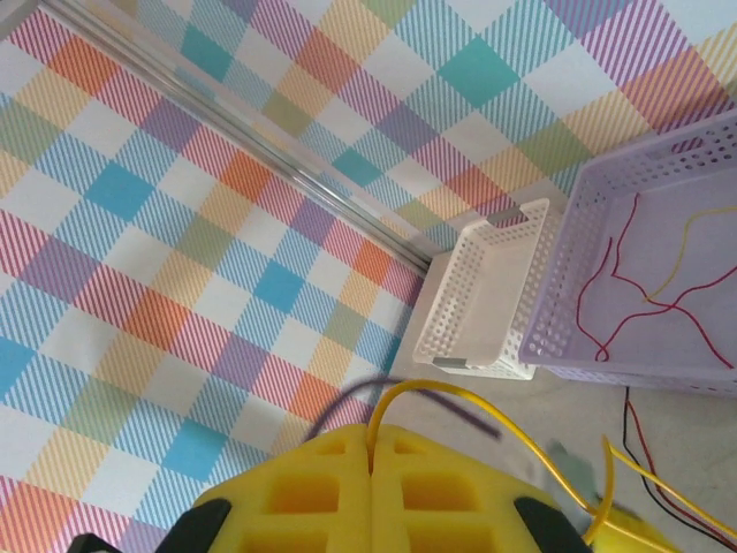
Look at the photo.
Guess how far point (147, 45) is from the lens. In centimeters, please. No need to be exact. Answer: Approx. 85 cm.
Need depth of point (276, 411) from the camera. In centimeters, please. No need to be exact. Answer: Approx. 90 cm.
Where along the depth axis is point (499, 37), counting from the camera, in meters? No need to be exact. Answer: Approx. 0.59 m.
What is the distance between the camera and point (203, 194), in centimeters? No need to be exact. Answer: Approx. 91 cm.
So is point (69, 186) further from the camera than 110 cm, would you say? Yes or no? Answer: No.
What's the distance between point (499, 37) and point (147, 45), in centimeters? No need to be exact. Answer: Approx. 66 cm.
